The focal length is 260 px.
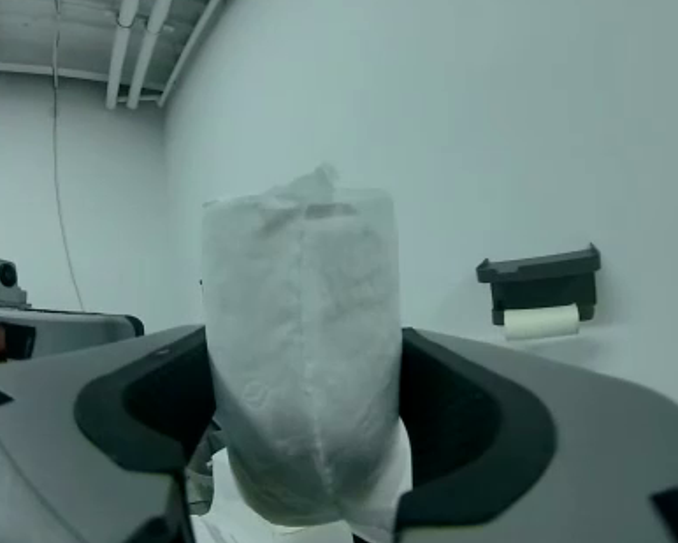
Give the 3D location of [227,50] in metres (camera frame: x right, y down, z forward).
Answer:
(-0.547, -1.062, 0.929)

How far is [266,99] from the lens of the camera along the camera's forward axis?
0.779 metres

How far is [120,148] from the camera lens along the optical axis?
1.611 meters

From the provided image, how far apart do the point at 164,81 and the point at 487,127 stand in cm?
263.0

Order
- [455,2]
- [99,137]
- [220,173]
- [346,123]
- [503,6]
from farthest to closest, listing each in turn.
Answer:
[99,137], [220,173], [346,123], [455,2], [503,6]

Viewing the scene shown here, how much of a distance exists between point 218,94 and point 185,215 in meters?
0.827

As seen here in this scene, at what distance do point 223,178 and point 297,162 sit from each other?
53.1cm

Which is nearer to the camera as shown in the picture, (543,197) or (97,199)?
(543,197)

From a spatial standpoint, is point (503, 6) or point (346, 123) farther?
point (346, 123)

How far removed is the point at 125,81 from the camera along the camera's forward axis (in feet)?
4.994

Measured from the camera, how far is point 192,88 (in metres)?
1.280

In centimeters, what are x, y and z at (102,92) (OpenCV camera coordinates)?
(-212.9, -146.2, 145.5)

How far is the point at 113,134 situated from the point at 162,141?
44.3 centimetres

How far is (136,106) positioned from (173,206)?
100.5cm

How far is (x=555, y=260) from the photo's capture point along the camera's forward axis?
1.033 ft

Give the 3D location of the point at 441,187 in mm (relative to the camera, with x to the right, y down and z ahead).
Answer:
(201, -154, 479)

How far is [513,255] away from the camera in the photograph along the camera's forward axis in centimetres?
42.5

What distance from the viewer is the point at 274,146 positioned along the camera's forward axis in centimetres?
78.7

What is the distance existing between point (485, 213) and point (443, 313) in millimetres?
211

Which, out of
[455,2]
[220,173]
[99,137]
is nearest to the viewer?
[455,2]

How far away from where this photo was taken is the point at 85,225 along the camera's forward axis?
1.470 metres

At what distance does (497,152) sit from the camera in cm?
39.7

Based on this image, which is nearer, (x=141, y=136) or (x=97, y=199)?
(x=97, y=199)
